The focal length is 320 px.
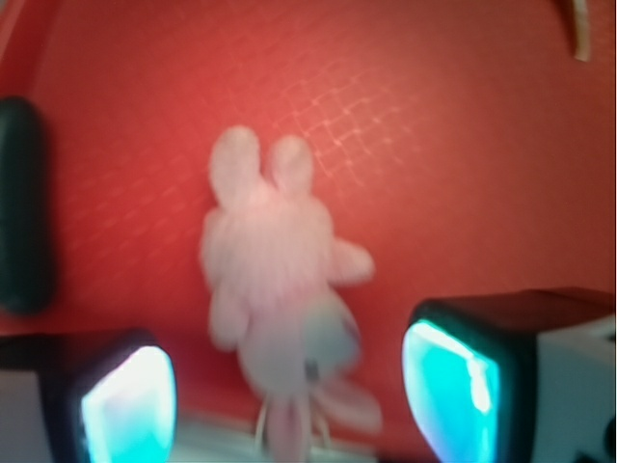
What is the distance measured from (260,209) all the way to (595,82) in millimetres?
150

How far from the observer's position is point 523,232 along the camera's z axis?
11.8 centimetres

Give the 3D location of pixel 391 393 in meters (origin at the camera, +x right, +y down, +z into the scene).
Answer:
(0.037, 0.059, 0.118)

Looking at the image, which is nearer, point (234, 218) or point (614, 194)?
point (234, 218)

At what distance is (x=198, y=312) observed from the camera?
0.11 m

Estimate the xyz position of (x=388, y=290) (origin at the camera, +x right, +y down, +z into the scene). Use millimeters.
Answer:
(35, 20, 117)

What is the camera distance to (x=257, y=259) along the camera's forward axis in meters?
0.09

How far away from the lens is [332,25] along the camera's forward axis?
0.11 m

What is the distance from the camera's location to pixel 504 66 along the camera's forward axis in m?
0.11

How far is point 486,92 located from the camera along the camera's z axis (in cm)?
11.4

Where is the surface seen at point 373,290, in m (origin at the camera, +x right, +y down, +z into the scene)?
(0.030, 0.020, 0.117)

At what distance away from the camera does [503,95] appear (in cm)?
11.4

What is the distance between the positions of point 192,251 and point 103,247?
32 millimetres

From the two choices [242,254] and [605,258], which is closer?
[242,254]

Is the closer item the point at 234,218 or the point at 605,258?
the point at 234,218

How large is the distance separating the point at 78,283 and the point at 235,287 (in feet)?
0.22

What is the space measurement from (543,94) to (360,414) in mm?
138

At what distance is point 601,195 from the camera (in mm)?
119

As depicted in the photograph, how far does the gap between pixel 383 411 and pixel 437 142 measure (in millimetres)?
101

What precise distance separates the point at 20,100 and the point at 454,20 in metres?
0.15

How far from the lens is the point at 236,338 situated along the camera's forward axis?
0.09 metres
